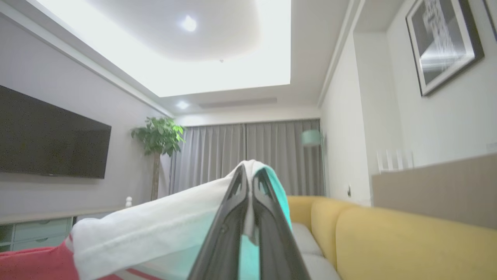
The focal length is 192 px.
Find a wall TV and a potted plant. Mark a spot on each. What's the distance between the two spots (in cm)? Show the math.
Wall TV: pixel (51, 140), depth ≈ 181.9 cm
Potted plant: pixel (157, 136), depth ≈ 311.0 cm
Gap in the image plane ≈ 50.3 cm
Depth gap = 311.0 - 181.9 = 129.1 cm
Total distance = sqrt(gap in the image plane^2 + depth gap^2) = sqrt(50.3^2 + 129.1^2) = 138.6 cm
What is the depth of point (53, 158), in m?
1.83
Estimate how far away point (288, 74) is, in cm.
267.6
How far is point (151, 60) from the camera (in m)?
2.49
